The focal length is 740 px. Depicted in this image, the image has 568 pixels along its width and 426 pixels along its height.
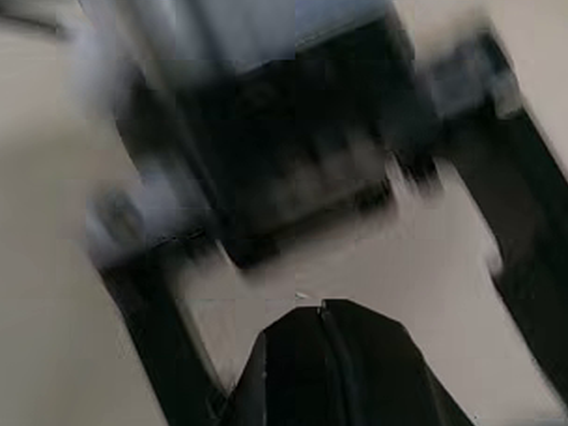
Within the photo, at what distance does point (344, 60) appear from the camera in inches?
4.29

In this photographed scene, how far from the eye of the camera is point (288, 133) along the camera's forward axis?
11.3 centimetres

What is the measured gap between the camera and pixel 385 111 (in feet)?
0.382

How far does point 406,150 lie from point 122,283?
0.054m

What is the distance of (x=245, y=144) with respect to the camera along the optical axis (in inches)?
4.40

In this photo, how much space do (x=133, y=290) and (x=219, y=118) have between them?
1.52 inches

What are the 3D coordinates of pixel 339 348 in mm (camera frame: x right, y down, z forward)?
(6, 15, 78)

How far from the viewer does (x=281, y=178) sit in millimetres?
116

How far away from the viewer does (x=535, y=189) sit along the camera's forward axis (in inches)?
5.01

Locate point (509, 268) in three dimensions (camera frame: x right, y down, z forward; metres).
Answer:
(0.043, 0.011, 0.141)

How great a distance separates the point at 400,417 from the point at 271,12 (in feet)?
0.190

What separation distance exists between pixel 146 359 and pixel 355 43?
6.4 centimetres

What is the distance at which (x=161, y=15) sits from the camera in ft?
0.322

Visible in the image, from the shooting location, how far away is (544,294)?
0.426 ft

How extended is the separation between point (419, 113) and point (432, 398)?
0.193ft

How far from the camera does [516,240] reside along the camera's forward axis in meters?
0.136

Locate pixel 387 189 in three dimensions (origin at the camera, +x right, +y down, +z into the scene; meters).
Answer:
(0.018, -0.004, 0.131)
